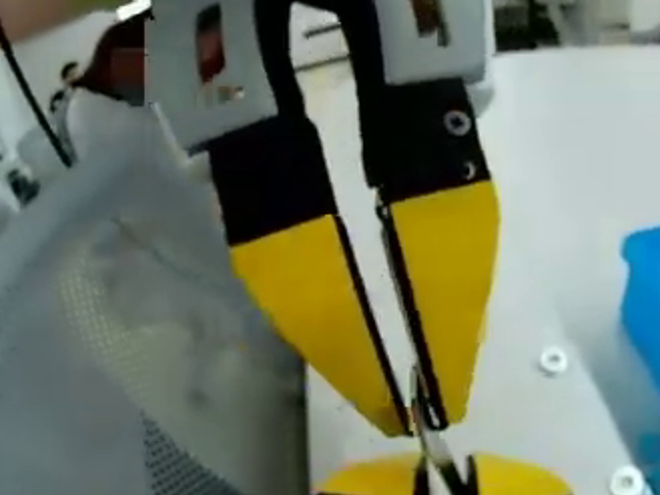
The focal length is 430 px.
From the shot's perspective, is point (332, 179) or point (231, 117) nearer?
point (231, 117)

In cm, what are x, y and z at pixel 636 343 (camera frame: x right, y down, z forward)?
(15.4, 5.2, 17.2)

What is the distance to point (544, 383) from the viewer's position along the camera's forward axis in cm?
18.2

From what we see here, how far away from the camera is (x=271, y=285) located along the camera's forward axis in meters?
0.079

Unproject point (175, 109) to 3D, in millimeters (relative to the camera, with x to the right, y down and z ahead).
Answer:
(-34, -28, 82)

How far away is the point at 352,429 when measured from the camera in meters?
0.199

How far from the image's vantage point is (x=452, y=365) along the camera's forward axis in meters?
0.078

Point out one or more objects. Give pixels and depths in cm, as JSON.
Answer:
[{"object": "white table", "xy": [638, 145], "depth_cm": 32.4}]

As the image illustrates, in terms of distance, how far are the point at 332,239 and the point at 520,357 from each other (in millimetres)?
166

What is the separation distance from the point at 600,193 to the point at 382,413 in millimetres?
296

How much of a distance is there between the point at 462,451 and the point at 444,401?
0.116 meters

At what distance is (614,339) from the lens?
185mm

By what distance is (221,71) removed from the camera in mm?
81

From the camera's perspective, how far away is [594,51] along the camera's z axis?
0.603 m

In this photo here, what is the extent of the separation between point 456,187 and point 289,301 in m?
0.037

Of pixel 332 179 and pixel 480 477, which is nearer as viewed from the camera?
pixel 480 477

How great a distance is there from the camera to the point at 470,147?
0.244 feet
